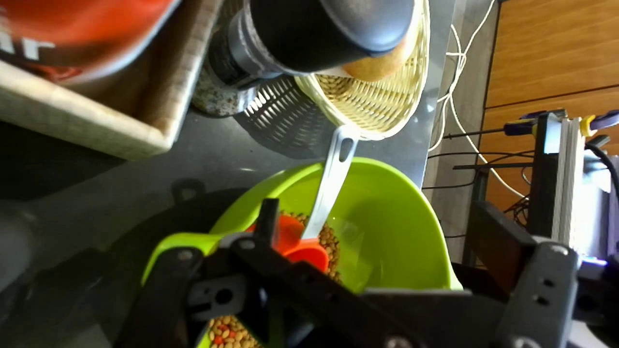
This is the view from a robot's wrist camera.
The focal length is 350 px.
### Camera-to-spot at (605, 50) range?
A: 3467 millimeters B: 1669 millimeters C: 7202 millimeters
B

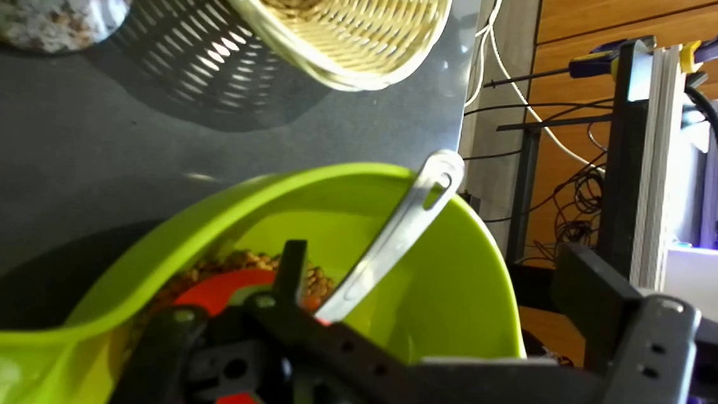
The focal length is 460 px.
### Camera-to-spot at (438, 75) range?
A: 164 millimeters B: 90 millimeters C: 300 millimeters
C

